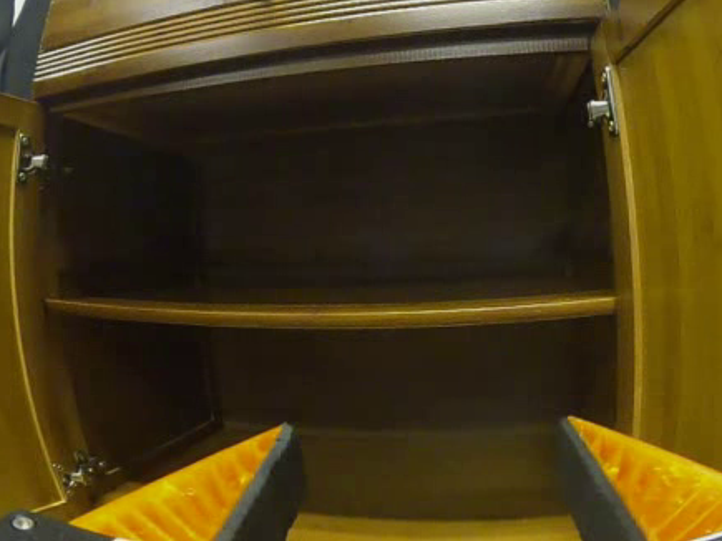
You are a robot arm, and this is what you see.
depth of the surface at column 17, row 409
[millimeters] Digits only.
461
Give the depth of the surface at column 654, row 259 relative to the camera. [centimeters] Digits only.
31.3
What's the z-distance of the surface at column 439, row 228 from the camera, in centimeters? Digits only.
73.4
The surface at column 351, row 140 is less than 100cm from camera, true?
Yes
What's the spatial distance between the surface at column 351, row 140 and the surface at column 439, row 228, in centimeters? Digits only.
19.4
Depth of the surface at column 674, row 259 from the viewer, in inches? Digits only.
11.1
